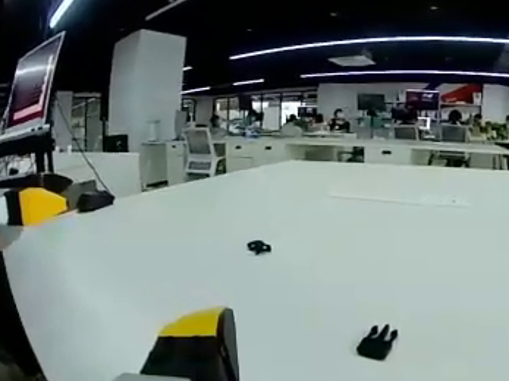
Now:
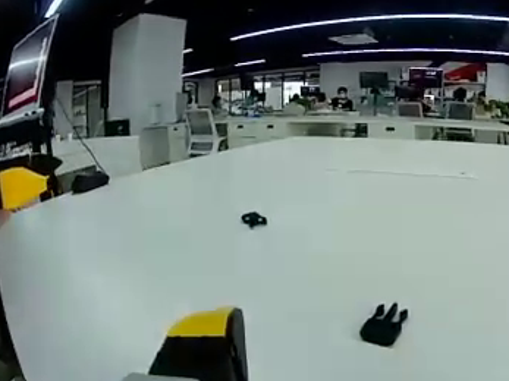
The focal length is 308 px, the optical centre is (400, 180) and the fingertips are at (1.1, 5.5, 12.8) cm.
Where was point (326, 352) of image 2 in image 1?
[321, 367]
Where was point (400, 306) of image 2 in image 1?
[392, 327]
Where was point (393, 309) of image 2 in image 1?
[386, 330]
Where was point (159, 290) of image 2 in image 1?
[163, 307]
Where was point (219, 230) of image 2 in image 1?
[225, 256]
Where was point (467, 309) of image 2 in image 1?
[452, 330]
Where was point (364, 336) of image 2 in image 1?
[360, 352]
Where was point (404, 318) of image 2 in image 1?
[394, 337]
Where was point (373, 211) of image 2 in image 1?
[369, 239]
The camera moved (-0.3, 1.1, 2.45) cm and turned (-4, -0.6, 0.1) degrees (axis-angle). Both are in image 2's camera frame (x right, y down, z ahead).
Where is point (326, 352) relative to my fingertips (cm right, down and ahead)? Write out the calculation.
Same point in image 1: (321, 367)
Lens distortion: too large to triangulate
Depth by eye ≈ 14.4 cm
Right of the camera ≈ -4.0 cm
Down from the camera ≈ 9.3 cm
Offset = (right, down, depth) - fingertips = (-4.0, 9.3, 14.4) - (1.1, 5.5, 12.8) = (-5.1, 3.8, 1.6) cm
Between the fingers? no
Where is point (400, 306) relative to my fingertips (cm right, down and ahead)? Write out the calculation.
Same point in image 1: (392, 327)
Lens distortion: too large to triangulate
Depth by eye ≈ 18.9 cm
Right of the camera ≈ 0.0 cm
Down from the camera ≈ 8.2 cm
Offset = (right, down, depth) - fingertips = (0.0, 8.2, 18.9) - (1.1, 5.5, 12.8) = (-1.1, 2.7, 6.1) cm
Between the fingers? no
